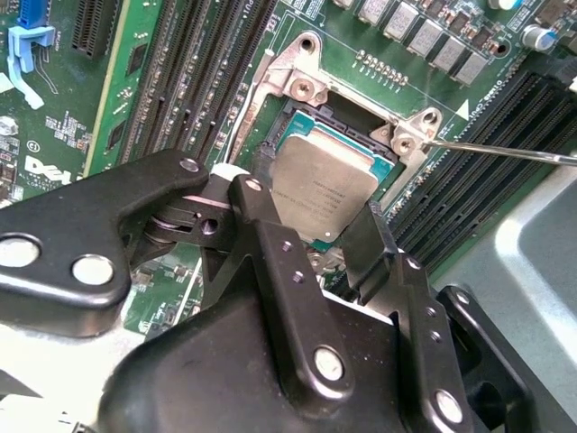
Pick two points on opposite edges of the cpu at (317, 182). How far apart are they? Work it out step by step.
Actual size ≈ 4.3 cm
Edge pixels: (274, 158), (361, 207)
Size in the image = √((361 - 274)² + (207 - 158)²) = 100 px
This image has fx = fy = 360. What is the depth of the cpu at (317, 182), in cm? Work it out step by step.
Distance = focal length × actual size / size in the image = 360 × 4.3 / 100 = 15.5 cm
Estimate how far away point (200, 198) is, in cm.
10.6
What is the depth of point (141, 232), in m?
0.09
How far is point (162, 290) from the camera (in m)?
0.20
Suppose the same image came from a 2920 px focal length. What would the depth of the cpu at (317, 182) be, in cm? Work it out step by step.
Distance = focal length × actual size / size in the image = 2920 × 4.3 / 100 = 125.6 cm
